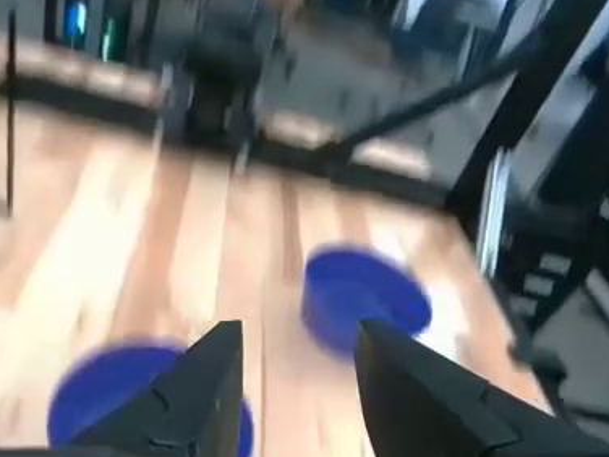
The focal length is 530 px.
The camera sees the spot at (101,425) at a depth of 6.1 cm.
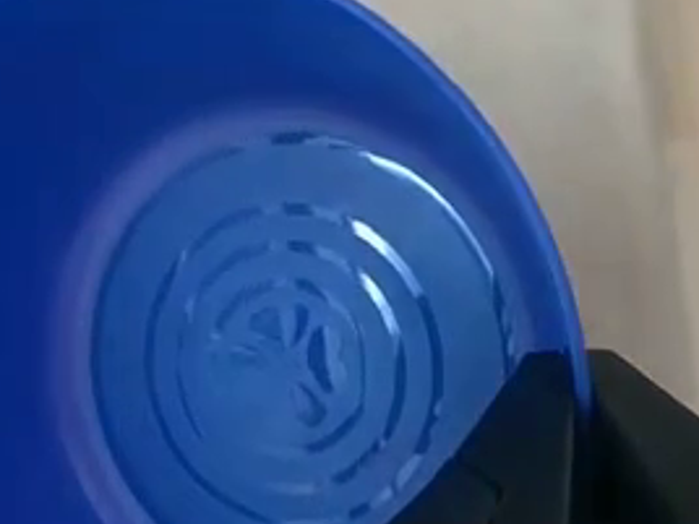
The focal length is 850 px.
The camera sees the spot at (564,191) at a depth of 30.3 cm.
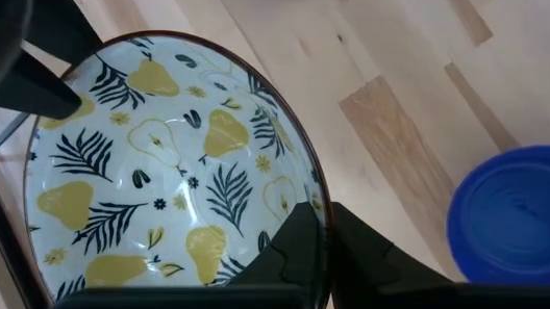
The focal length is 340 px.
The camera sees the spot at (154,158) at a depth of 16.3 cm.
